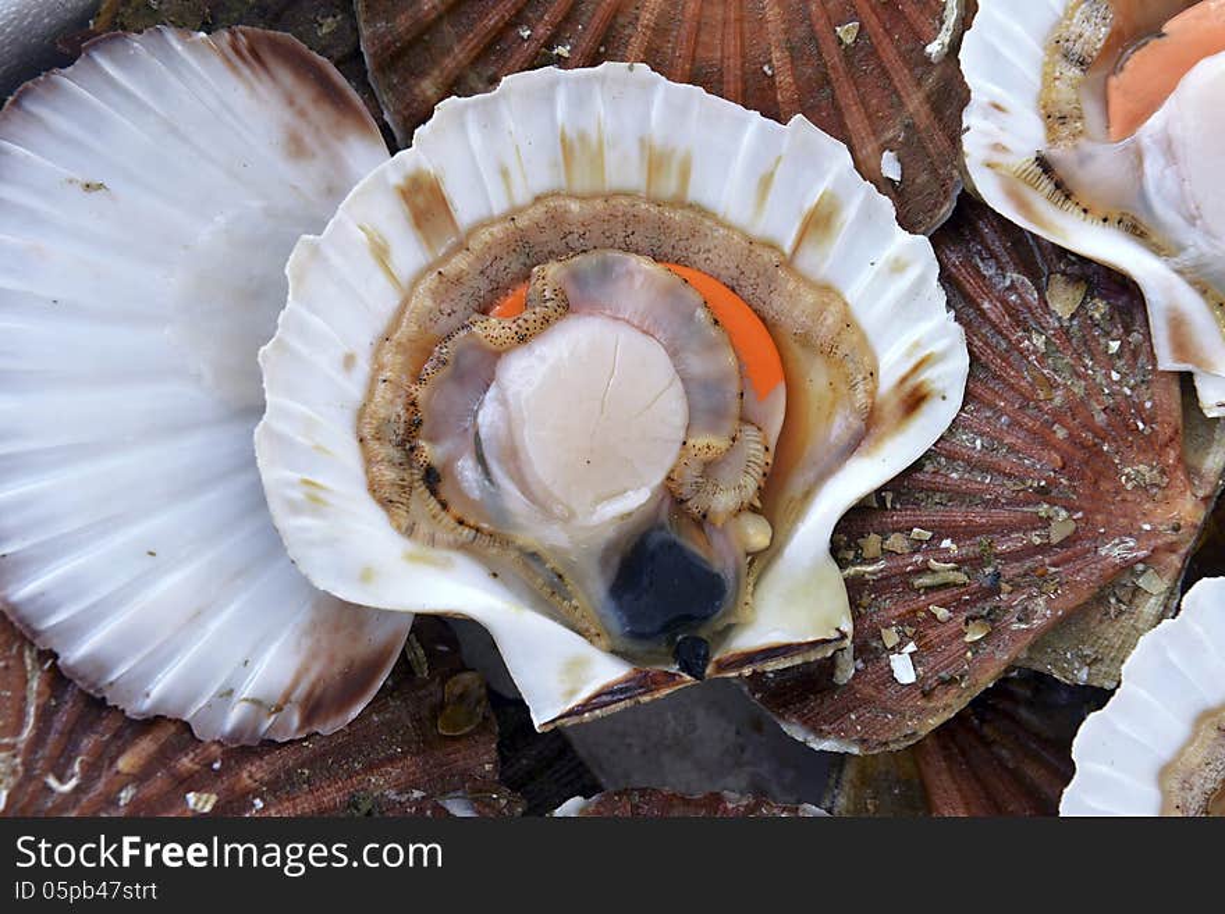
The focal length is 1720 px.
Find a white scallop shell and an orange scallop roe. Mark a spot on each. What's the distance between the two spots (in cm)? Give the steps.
White scallop shell: at (507, 181), depth ≈ 29.4 cm
Orange scallop roe: at (727, 316), depth ≈ 30.0 cm
Difference in the image plane ≈ 4.4 cm
Depth difference = 30.0 − 29.4 = 0.6 cm
Total distance = √(difference in the image plane² + depth difference²) = √(4.4² + 0.6²) = 4.4 cm
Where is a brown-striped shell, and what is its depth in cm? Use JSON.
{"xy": [976, 758], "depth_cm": 32.3}
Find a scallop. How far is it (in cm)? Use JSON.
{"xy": [602, 381], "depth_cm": 28.5}
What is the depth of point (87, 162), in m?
0.289
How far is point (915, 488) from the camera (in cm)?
30.6
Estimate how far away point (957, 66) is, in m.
0.307
